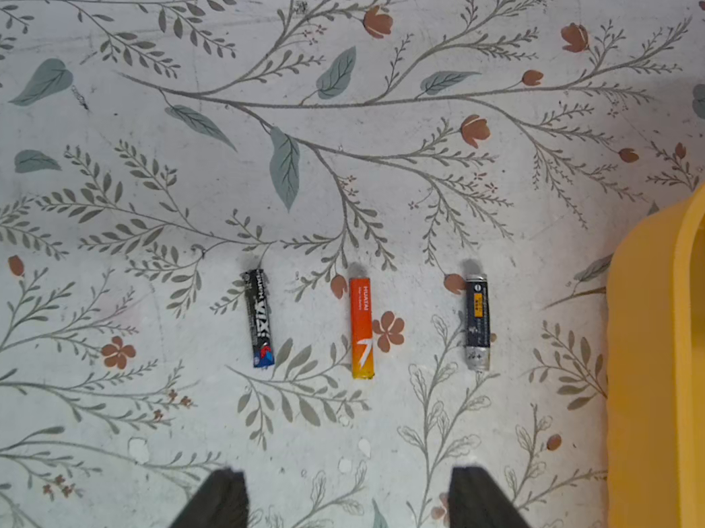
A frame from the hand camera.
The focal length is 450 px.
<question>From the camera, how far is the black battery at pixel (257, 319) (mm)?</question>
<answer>209 mm</answer>
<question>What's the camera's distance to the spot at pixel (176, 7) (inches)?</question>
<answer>9.1 in</answer>
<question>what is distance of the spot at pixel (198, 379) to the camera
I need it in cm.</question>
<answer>21.5 cm</answer>
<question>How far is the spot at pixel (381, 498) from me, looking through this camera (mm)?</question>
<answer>210 mm</answer>
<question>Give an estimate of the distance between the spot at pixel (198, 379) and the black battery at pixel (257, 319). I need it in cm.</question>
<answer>3.9 cm</answer>
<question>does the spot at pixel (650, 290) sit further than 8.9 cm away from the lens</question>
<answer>yes</answer>
